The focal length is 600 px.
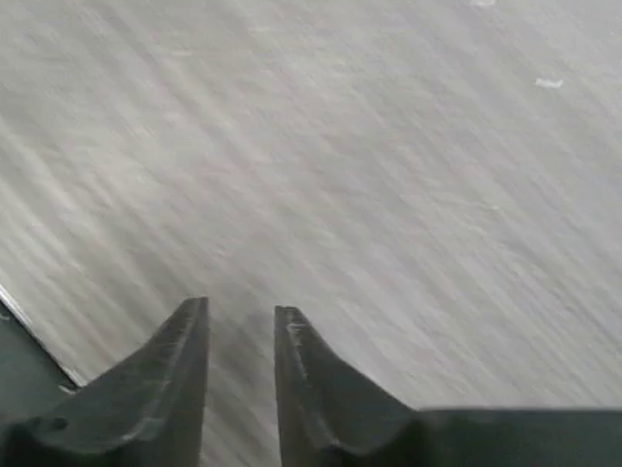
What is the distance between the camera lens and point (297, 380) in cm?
9.9

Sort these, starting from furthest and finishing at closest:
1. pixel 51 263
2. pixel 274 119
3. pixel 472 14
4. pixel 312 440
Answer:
pixel 472 14, pixel 274 119, pixel 51 263, pixel 312 440

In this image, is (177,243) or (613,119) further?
(613,119)

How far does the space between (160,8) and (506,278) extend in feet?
0.436

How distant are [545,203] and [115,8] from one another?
146 mm

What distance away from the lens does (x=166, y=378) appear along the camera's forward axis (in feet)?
0.307

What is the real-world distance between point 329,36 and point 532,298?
10.3 cm

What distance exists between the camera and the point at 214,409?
0.527 ft

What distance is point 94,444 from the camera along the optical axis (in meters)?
0.061

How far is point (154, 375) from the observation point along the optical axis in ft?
0.310

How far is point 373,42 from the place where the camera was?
0.635 ft

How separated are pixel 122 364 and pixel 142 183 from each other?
0.078 m

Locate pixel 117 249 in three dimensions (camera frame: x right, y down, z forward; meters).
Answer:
(-0.053, 0.004, 0.161)

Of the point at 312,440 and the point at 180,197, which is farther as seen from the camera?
the point at 180,197

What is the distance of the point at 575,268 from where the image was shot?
198 mm

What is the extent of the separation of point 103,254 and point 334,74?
0.088m

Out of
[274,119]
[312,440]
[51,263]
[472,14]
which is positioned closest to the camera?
[312,440]

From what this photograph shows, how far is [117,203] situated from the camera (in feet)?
0.535

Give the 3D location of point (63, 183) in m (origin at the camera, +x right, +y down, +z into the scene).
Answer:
(-0.068, -0.014, 0.160)

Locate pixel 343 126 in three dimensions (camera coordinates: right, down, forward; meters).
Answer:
(0.009, -0.032, 0.186)

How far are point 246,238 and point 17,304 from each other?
0.212 feet

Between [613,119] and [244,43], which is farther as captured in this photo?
[613,119]

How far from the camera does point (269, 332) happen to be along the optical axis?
168mm
